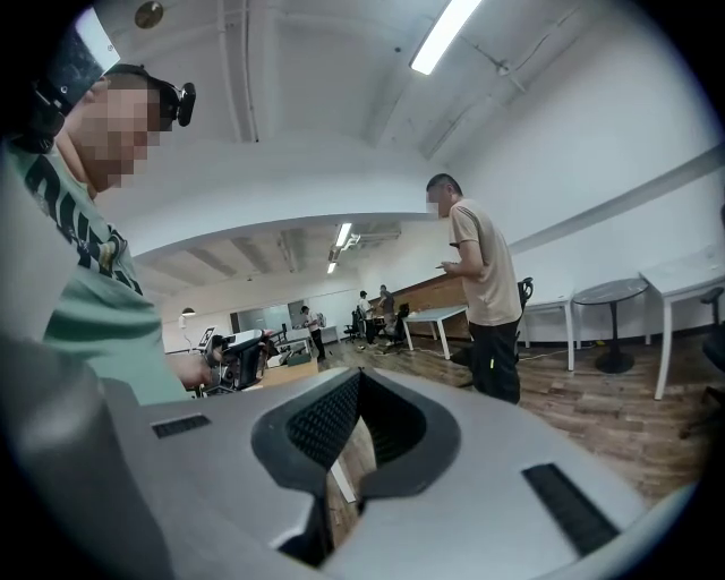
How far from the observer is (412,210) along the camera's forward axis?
6.564 feet

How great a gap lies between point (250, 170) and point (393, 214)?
1773mm

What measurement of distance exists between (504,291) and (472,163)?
7.959 feet

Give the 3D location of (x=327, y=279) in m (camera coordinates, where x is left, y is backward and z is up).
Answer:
(1.564, -7.578, 0.396)

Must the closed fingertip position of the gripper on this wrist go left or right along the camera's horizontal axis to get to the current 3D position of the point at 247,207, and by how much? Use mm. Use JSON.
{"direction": "left", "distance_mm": 1154}

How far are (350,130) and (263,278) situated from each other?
6.710 metres

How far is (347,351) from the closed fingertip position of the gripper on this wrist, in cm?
536.1

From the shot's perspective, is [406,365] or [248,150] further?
[406,365]

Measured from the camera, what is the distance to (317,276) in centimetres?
741.3

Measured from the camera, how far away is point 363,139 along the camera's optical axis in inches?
79.14

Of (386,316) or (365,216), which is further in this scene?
(386,316)

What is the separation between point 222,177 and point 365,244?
14.987ft

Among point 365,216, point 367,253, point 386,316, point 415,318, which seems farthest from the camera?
point 367,253

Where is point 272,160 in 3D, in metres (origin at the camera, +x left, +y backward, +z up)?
(1.067, -1.604, 1.512)

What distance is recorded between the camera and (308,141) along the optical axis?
176.4cm

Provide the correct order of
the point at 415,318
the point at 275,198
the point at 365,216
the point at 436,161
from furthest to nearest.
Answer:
the point at 415,318
the point at 436,161
the point at 365,216
the point at 275,198

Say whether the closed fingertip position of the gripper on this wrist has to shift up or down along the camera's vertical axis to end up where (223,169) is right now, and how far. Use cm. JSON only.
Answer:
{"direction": "up", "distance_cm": 145.9}

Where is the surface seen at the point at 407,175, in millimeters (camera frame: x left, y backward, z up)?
(-628, -2114, 1595)

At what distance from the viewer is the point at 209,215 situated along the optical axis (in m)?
1.313

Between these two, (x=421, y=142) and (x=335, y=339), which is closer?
(x=421, y=142)

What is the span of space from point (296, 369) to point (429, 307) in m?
3.364

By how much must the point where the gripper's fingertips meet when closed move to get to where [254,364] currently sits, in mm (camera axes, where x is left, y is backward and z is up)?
(239, -225, -120)

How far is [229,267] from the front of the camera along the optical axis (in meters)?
5.769

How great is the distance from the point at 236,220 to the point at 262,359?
1659 millimetres

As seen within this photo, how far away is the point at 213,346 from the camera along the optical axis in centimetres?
29.0

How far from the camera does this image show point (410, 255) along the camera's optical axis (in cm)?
422.1

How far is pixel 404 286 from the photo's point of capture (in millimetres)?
4741
